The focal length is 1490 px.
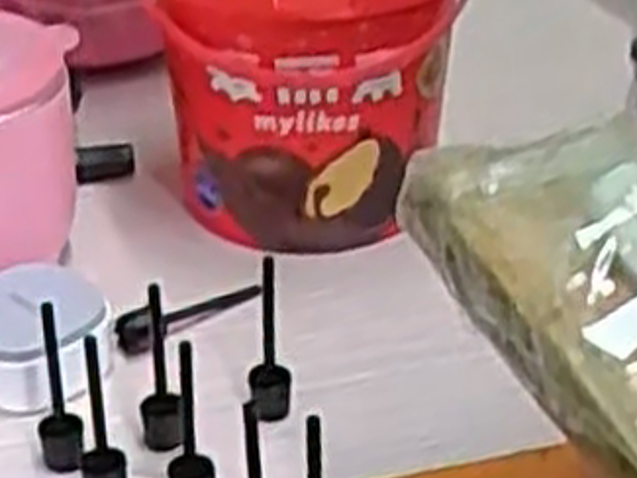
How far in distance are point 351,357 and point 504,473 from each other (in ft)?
0.273

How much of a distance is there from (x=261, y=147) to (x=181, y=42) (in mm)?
51

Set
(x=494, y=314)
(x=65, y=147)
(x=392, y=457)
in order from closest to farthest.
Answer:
(x=494, y=314), (x=392, y=457), (x=65, y=147)

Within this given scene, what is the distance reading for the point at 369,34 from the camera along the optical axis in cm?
54.7

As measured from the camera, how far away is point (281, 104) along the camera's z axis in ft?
1.851

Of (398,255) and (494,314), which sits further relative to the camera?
(398,255)

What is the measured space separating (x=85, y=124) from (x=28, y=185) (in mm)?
138

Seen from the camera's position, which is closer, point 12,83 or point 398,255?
point 12,83

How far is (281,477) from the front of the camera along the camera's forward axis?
0.524 metres

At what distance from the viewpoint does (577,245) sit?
347 millimetres

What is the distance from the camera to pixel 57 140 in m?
0.554

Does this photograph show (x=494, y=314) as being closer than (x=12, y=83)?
Yes

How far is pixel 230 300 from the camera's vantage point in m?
0.571

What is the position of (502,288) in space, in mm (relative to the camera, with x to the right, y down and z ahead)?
(43, 12, 352)

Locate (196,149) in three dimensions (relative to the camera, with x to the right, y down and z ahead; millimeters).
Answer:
(-49, -36, 604)

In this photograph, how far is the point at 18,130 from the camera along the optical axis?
1.780 feet

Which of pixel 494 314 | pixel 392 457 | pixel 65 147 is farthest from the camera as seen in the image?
pixel 65 147

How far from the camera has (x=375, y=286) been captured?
59.5 centimetres

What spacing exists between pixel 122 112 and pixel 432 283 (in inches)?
7.71

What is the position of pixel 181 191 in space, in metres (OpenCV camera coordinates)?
(-0.060, -0.021, 0.649)

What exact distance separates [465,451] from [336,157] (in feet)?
0.439

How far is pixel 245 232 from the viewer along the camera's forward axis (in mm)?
618

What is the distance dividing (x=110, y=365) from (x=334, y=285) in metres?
0.101
